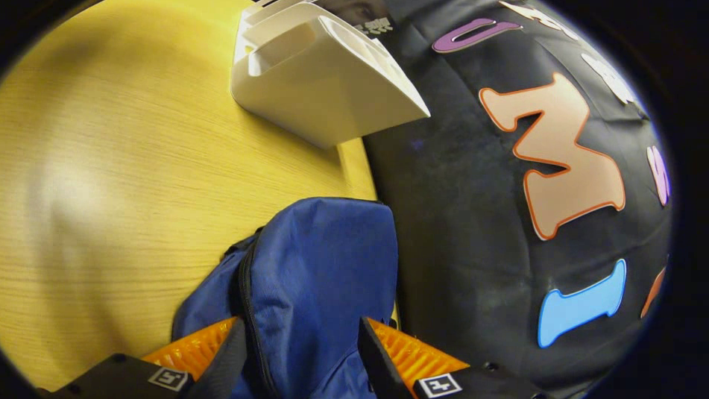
| farther one between the spot at <305, 162> and the spot at <114, 266> | the spot at <305, 162> |
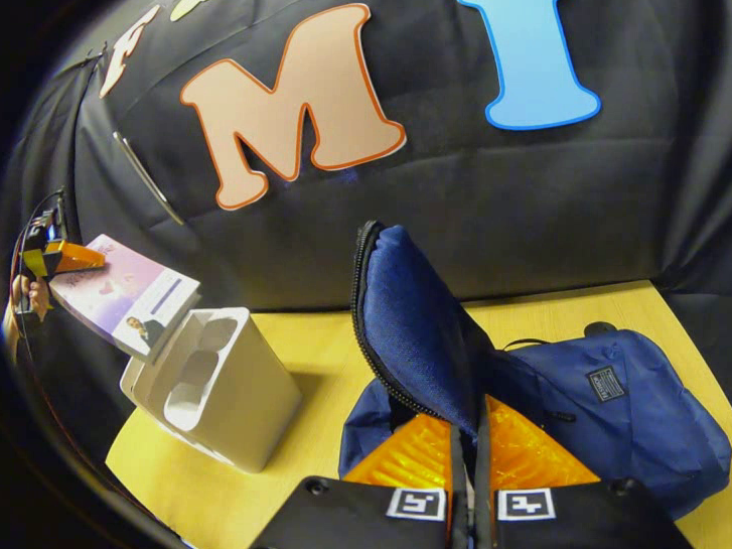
| farther one between the spot at <516, 198> and the spot at <541, 507> | the spot at <516, 198> |
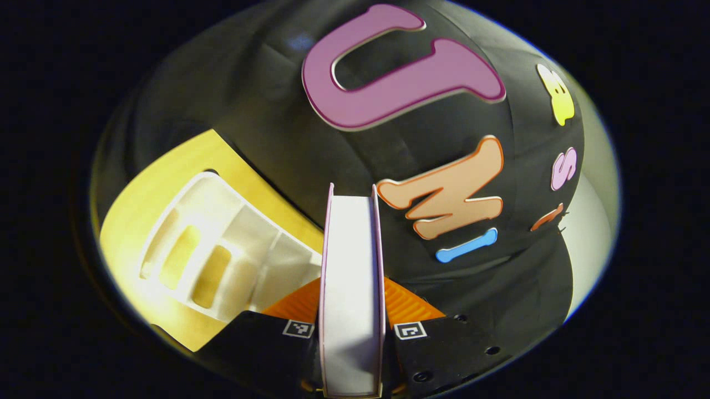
| farther one between the spot at <354, 325> and the spot at <376, 243> | the spot at <376, 243> |
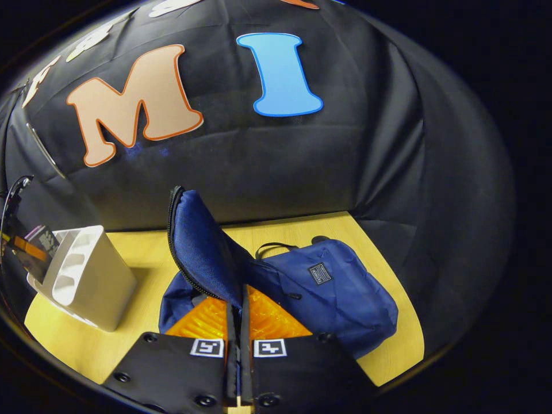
| farther one between the spot at <103, 209> and the spot at <153, 111> | the spot at <103, 209> |
